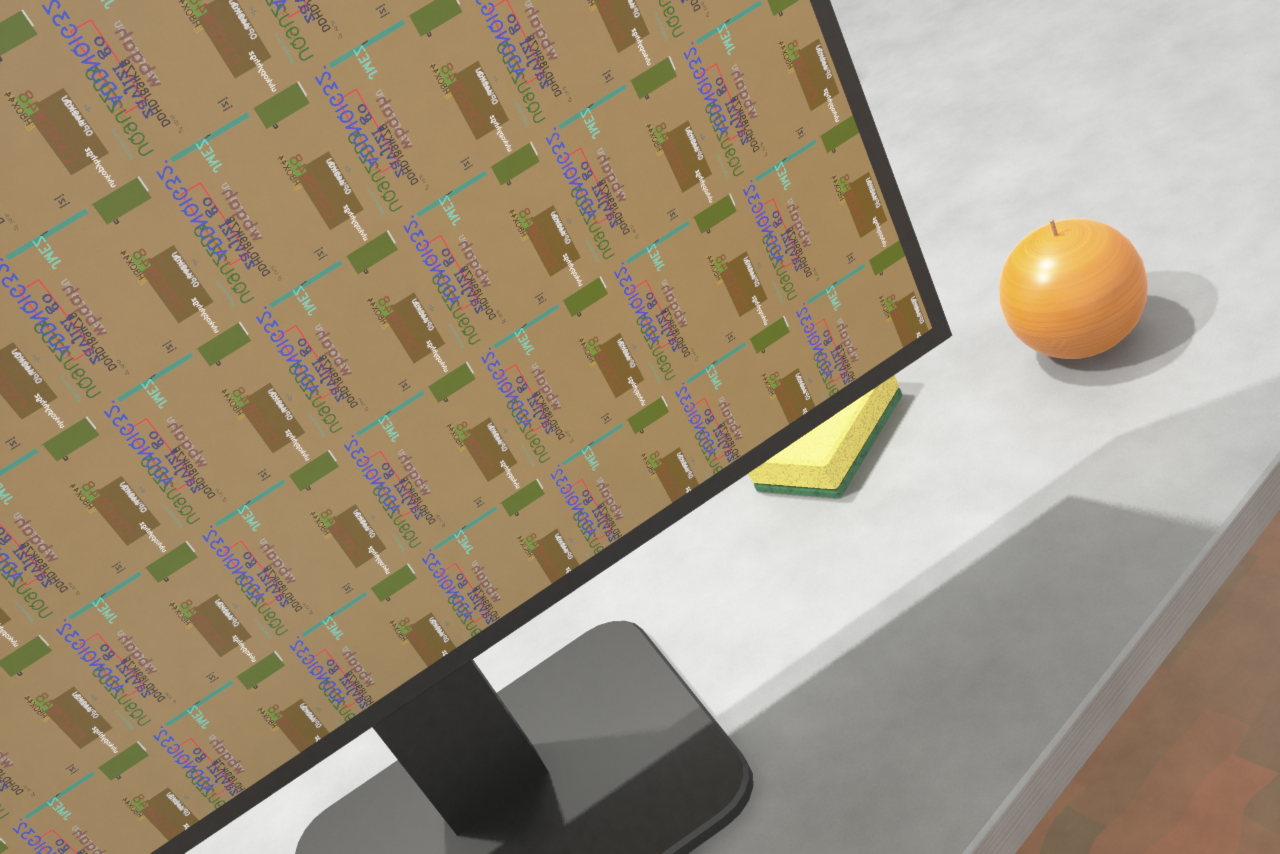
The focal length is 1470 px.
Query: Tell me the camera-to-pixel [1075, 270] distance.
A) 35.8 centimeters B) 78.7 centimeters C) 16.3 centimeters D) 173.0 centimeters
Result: B) 78.7 centimeters
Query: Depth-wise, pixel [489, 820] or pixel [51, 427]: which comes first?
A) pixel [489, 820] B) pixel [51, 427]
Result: B) pixel [51, 427]
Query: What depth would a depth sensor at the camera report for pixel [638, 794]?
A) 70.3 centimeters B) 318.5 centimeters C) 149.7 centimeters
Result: A) 70.3 centimeters
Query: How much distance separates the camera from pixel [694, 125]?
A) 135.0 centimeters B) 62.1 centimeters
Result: B) 62.1 centimeters
